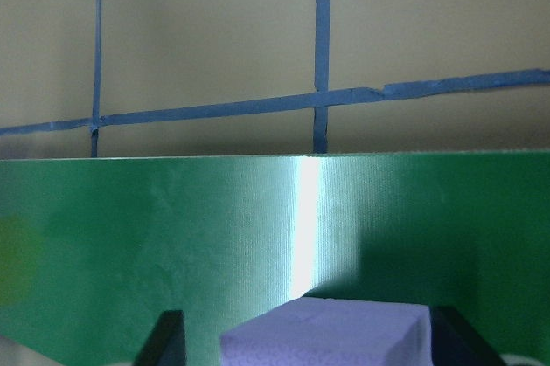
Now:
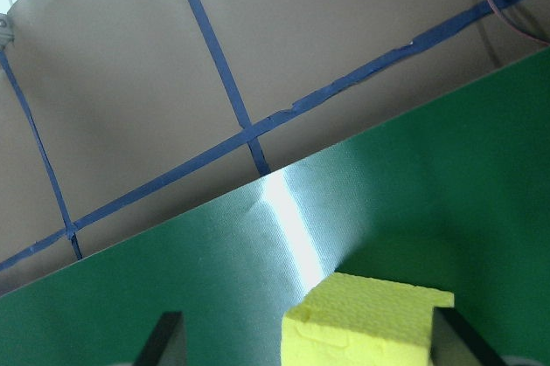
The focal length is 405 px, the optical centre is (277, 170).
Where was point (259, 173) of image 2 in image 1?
[313, 147]
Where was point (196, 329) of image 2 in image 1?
[182, 283]
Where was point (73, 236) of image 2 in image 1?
[96, 130]
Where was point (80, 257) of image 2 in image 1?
[94, 153]
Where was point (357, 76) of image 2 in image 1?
[476, 83]
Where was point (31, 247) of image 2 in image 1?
[52, 123]
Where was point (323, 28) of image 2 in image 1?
[461, 12]
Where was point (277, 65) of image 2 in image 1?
[387, 34]
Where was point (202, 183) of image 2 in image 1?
[247, 131]
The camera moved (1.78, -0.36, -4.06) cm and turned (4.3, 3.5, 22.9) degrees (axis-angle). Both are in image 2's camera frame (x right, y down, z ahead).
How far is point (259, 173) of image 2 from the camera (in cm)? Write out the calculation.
In image 1: (313, 147)
Lens distortion: small
Without the rotation = (313, 147) rotated by (-4.3, -3.5, -22.9) degrees = (283, 169)
Shift in x = 283 - 259 = 24 px
Pixels from centre = 283 - 277 = 6 px
Depth = (focal length · move right - pixels from centre · move ahead) / shift = (405 · 1.78 - 6 · (-4.06)) / 24 = (720.9 - (-24.36)) / 24 = 745.26 / 24 = 31.1 cm
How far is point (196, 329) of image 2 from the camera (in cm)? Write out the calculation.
In image 1: (182, 283)
Lens distortion: small
Without the rotation = (182, 283) rotated by (-4.3, -3.5, -22.9) degrees = (213, 352)
Shift in y = 352 - 329 = 23 px
Pixels from centre = 352 - 170 = 182 px
Depth = (focal length · move down - pixels from centre · move ahead) / shift = (405 · (-0.36) - 182 · (-4.06)) / 23 = (-145.8 - (-738.92)) / 23 = 593.12 / 23 = 25.8 cm
